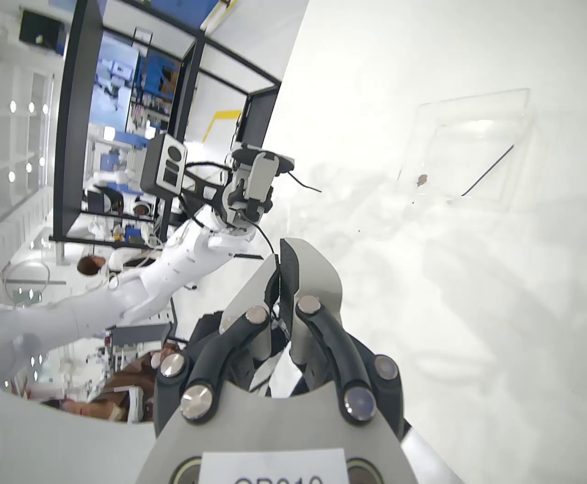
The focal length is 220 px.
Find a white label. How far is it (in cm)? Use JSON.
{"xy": [300, 466], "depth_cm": 5.5}
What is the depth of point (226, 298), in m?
1.93
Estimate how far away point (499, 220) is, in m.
0.19
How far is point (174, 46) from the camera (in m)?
3.02
